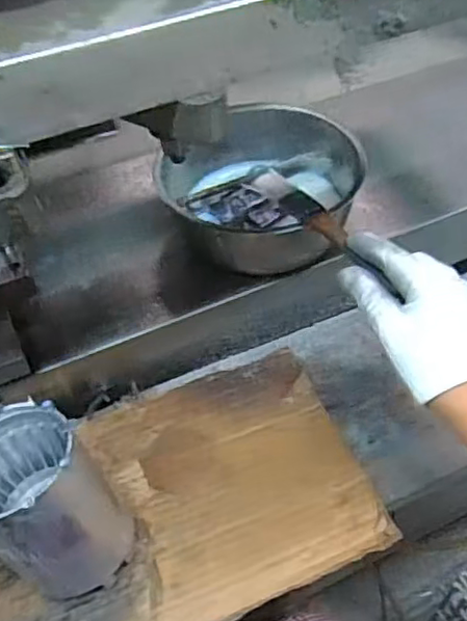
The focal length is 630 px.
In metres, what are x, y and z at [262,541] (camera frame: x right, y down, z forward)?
(0.022, 0.181, 0.476)

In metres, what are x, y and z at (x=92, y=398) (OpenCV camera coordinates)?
(-0.132, 0.084, 0.595)

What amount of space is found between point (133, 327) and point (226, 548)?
0.699ft

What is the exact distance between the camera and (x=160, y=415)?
565mm

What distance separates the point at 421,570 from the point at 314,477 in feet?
2.549

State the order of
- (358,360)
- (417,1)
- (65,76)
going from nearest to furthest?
(65,76), (417,1), (358,360)

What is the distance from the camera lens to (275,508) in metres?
0.492

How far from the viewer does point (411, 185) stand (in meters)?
0.699

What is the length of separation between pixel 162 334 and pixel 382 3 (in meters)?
0.332

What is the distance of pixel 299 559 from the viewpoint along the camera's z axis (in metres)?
0.462

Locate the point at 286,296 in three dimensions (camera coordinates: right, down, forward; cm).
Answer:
(5.2, -1.3, 62.0)

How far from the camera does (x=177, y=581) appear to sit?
1.508 ft

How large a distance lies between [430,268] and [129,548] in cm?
31.0

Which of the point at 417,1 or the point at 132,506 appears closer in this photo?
the point at 417,1

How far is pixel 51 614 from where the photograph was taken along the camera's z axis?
1.490 ft

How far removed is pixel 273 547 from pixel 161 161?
34.6 cm

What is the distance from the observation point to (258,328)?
2.077 ft

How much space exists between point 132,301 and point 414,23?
33.7cm

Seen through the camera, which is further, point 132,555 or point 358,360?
point 358,360

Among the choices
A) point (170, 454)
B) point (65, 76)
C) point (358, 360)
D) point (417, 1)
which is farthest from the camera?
point (358, 360)

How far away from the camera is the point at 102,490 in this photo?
0.465 meters

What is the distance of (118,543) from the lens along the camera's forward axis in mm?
465

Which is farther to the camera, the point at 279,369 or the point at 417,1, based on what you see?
the point at 279,369
